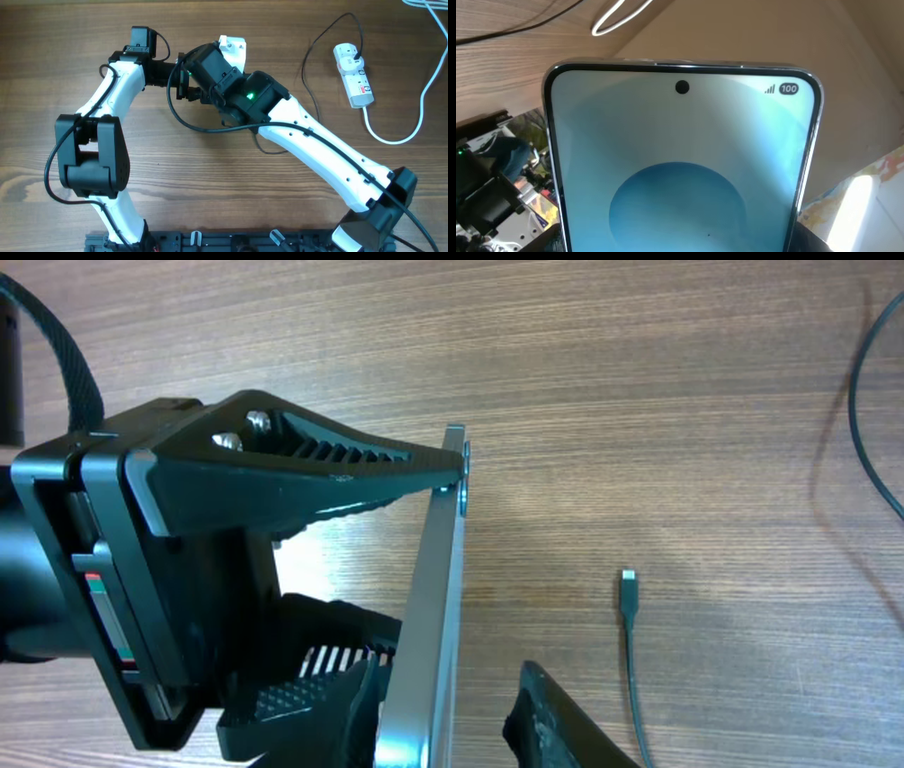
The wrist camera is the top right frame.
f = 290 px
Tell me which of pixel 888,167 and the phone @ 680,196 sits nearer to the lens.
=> the phone @ 680,196
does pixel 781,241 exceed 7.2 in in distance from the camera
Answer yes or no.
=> no
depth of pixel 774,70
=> 7.8 cm
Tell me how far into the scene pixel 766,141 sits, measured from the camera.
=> 8.3 cm
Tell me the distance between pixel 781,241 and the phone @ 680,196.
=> 3.6 cm
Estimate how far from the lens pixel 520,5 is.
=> 29.5 cm
